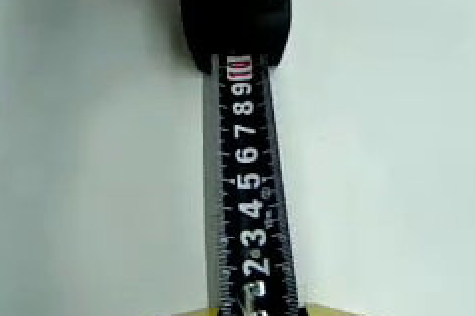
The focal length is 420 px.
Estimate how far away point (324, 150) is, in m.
0.160
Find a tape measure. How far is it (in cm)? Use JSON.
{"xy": [259, 301], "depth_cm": 11.8}
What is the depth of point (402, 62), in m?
0.186
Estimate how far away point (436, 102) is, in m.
0.173
